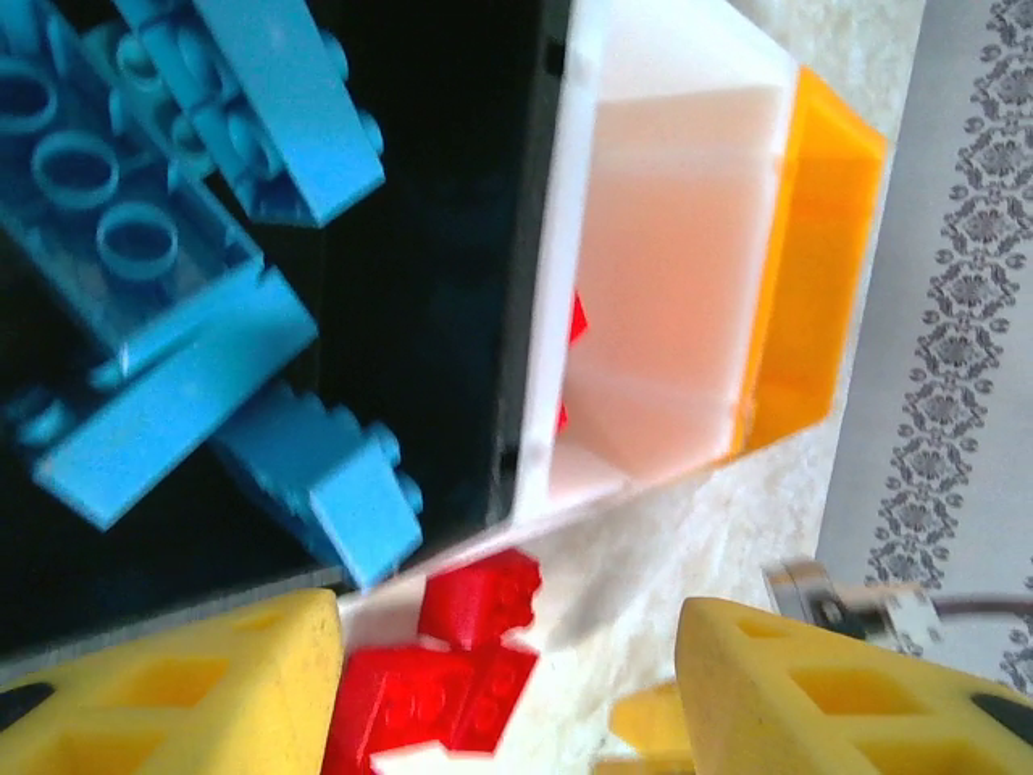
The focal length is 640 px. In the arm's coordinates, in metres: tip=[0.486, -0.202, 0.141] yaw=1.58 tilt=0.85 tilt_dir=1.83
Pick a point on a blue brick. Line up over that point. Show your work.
Blue brick: at (249, 65)
Spot straight below the gripper: (304, 507)
Error right in the image: about -0.002 m
Error up in the image: about 0.083 m
Image right, in the arm's axes = (cos(yaw), sin(yaw)) = (cos(1.58), sin(1.58)) = (-0.009, 1.000)
Image up, in the arm's axes = (-sin(yaw), cos(yaw)) = (-1.000, -0.009)
Move = error right * image right + error up * image up = -0.002 * (-0.009, 1.000) + 0.083 * (-1.000, -0.009) = (-0.083, -0.003) m
Target = tip + move = (0.486, -0.202) + (-0.083, -0.003) = (0.403, -0.205) m
Distance to move = sqrt((-0.083)^2 + (-0.003)^2) = 0.083 m
Lined up to begin with (within 0.02 m)? 0.083 >= 0.02, so no
